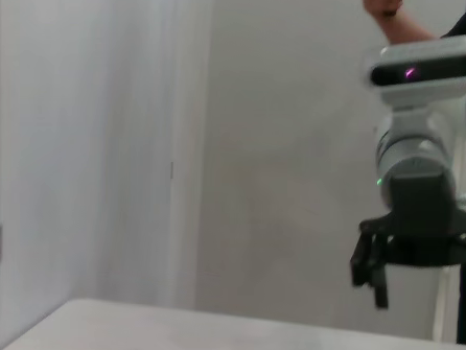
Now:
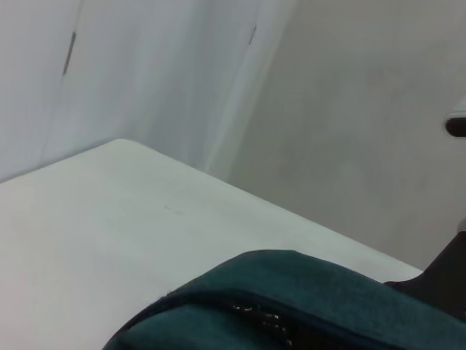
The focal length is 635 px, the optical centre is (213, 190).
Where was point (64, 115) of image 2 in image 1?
[10, 294]
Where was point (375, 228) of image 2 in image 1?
[345, 305]
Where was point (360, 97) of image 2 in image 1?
[289, 191]
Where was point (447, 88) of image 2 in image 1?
[360, 161]
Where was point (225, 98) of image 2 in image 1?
[165, 230]
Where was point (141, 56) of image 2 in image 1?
[69, 221]
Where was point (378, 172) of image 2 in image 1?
[329, 253]
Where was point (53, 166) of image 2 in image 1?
[12, 343]
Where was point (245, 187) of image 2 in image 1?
[213, 304]
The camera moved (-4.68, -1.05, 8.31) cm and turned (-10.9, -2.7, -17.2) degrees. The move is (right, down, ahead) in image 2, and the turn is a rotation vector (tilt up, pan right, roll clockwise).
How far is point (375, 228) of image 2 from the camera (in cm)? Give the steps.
Same point in image 1: (345, 305)
Lens distortion: small
With the camera's turn undone = (345, 305) rotated by (10.9, 2.7, 17.2) degrees = (351, 223)
Disparity in x = 351 - 375 = -24 px
Pixels from centre = 351 - 213 = 138 px
Depth = (focal length * move right - pixels from centre * move ahead) / disparity = (635 * (-4.68) - 138 * 8.31) / (-24) = (-2971.8 - 1146.78) / (-24) = -4118.58 / (-24) = 171.6 cm
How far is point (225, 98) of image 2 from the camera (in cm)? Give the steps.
Same point in image 1: (165, 230)
Lens distortion: small
With the camera's turn undone = (165, 230) rotated by (10.9, 2.7, 17.2) degrees = (203, 99)
Disparity in x = 203 - 225 = -22 px
Pixels from centre = 203 - 213 = -10 px
Depth = (focal length * move right - pixels from centre * move ahead) / disparity = (635 * (-4.68) - (-10) * 8.31) / (-22) = (-2971.8 - (-83.1)) / (-22) = -2888.7 / (-22) = 131.3 cm
